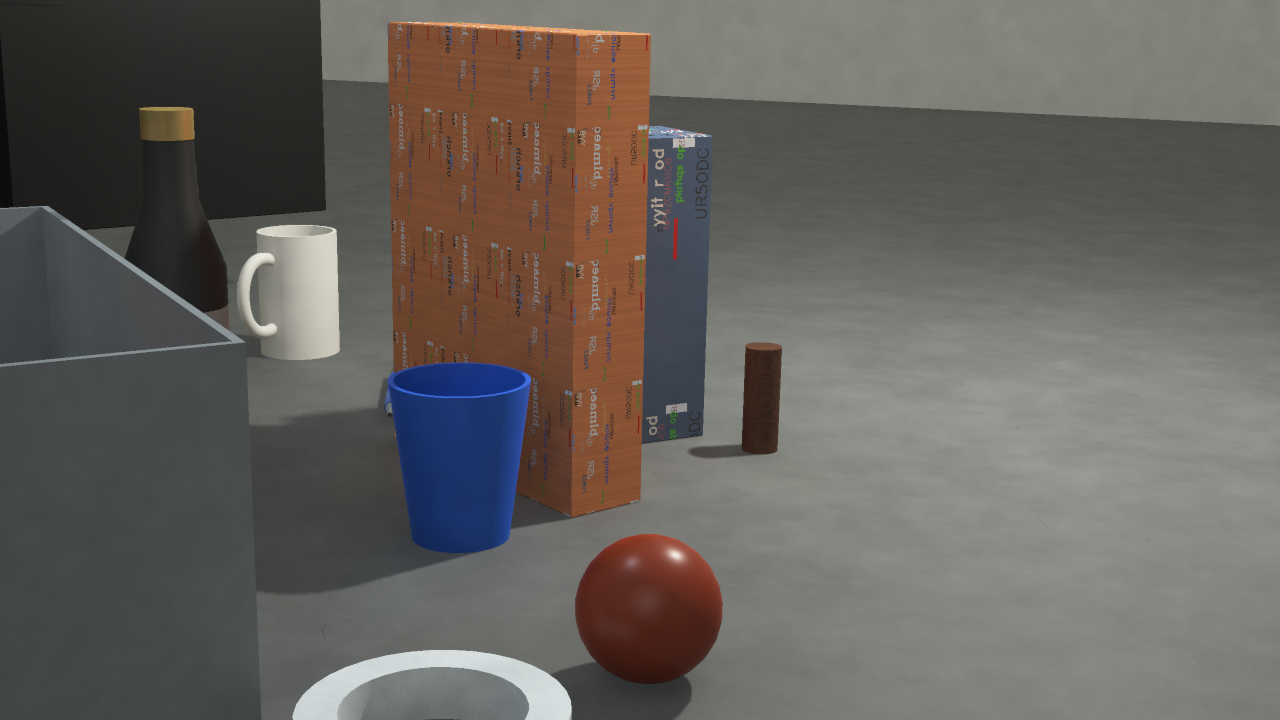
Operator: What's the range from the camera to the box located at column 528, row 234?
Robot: 89.4 centimeters
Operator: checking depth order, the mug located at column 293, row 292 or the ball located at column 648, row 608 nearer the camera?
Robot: the ball
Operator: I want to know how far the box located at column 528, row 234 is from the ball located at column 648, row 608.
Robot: 30.7 centimeters
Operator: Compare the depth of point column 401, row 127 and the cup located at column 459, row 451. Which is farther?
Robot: point column 401, row 127
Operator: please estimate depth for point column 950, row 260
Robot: 179.6 centimeters
